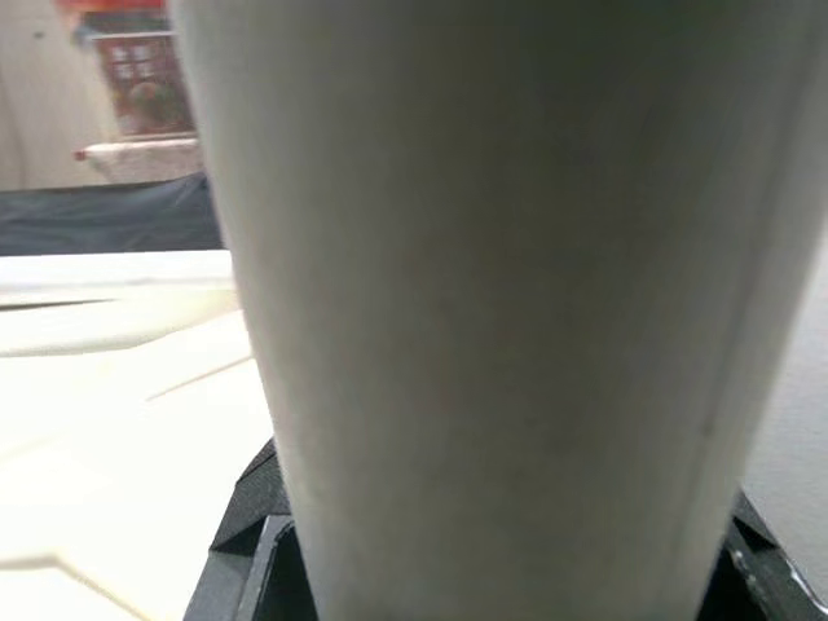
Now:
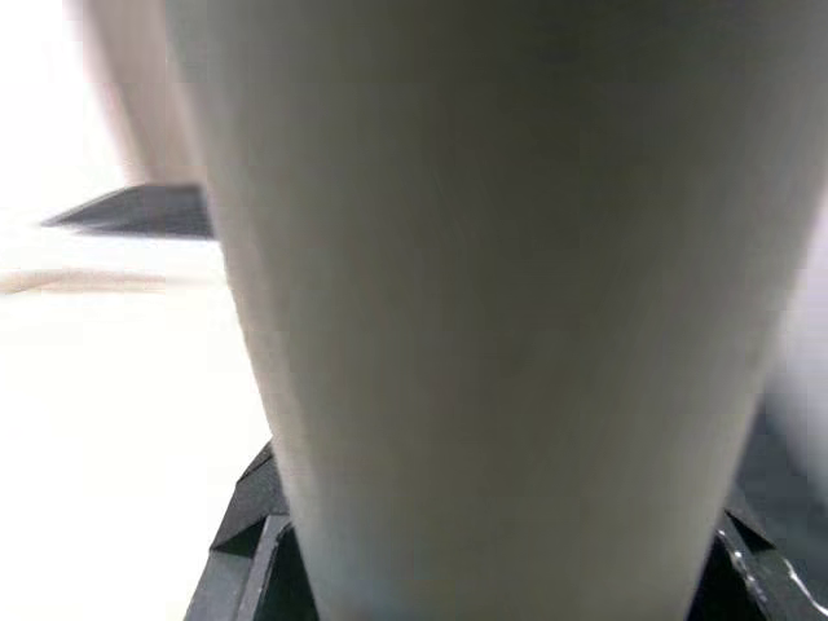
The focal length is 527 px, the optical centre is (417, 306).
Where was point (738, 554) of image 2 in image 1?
on the gripper
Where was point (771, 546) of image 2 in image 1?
on the gripper
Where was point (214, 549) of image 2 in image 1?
on the gripper
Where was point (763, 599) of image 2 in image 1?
on the gripper
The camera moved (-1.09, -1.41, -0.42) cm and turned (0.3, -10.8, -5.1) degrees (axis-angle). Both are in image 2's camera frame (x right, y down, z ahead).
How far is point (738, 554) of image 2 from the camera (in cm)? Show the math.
In image 1: it moves with the camera, so can't triangulate
Depth ≈ 6.4 cm
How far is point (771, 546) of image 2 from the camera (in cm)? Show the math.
In image 1: it moves with the camera, so can't triangulate
Depth ≈ 6.5 cm
